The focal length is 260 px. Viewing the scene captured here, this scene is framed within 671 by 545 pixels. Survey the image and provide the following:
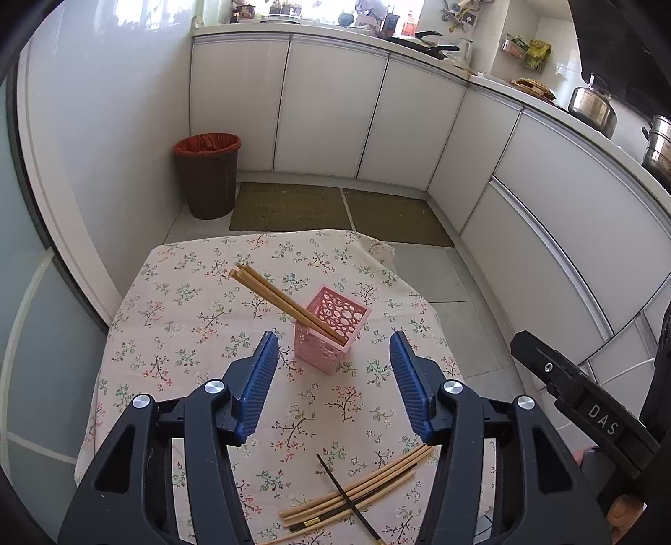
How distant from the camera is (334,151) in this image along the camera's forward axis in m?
1.104

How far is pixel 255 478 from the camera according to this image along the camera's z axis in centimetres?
24.3

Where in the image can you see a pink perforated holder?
(331, 331)

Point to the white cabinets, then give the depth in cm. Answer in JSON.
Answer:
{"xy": [336, 109], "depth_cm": 94.1}

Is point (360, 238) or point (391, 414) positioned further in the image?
point (360, 238)

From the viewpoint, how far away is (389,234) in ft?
3.616

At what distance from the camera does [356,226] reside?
1093 mm

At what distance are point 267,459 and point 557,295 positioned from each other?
2.710ft

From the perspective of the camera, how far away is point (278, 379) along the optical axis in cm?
35.1

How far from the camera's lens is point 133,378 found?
28.3 cm

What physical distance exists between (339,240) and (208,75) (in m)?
0.909

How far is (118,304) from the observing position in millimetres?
377

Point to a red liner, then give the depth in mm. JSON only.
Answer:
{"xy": [207, 144], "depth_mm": 883}

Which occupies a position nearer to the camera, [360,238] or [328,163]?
[360,238]

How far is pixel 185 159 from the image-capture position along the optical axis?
73.9cm

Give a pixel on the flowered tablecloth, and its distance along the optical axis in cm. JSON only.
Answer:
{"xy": [189, 310], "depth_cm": 39.2}

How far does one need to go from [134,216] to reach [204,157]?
1.028ft

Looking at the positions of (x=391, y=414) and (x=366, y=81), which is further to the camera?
(x=366, y=81)

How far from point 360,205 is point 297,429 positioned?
107.0cm

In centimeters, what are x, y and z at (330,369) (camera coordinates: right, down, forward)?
(-0.7, 13.9, 35.8)

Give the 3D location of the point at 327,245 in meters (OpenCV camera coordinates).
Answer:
(-0.016, -0.060, 0.550)
